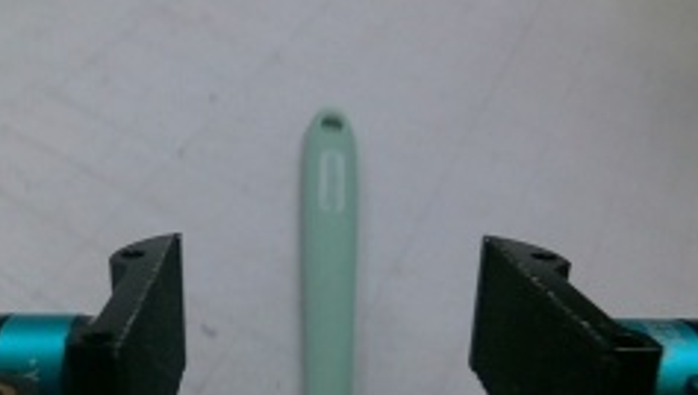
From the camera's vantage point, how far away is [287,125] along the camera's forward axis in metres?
0.203

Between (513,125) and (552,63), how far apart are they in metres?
0.044

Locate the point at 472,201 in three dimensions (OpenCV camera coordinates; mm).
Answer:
(36, 2, 196)

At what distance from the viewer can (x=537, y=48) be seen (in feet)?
0.849

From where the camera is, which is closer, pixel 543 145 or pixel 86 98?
pixel 86 98

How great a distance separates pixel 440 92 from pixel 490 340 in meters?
0.136

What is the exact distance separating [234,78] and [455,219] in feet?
0.283

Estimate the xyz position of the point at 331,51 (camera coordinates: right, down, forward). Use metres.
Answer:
(-0.007, -0.051, 0.234)

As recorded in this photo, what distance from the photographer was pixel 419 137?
0.693 ft

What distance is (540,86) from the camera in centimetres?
24.2

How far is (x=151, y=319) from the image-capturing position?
8.3cm

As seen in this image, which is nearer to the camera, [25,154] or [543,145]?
[25,154]

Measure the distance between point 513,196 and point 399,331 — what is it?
0.065m

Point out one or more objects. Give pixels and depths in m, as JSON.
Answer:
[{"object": "teal-handled brush", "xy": [328, 328], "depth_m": 0.155}]

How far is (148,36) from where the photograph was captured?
0.221m

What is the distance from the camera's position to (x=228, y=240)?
0.554 ft

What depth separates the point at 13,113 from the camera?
18.5cm

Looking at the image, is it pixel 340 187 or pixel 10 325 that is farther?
pixel 340 187
